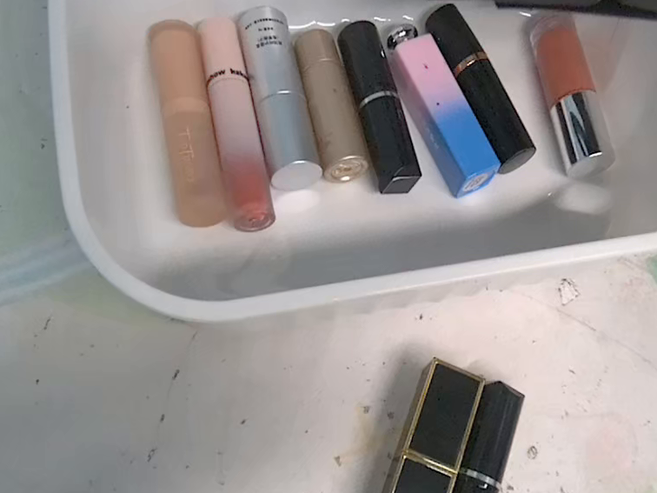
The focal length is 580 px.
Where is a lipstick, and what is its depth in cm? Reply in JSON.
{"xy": [266, 44], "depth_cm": 25.9}
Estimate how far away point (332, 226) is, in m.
0.264
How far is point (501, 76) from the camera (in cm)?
29.2
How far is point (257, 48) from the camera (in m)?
0.259
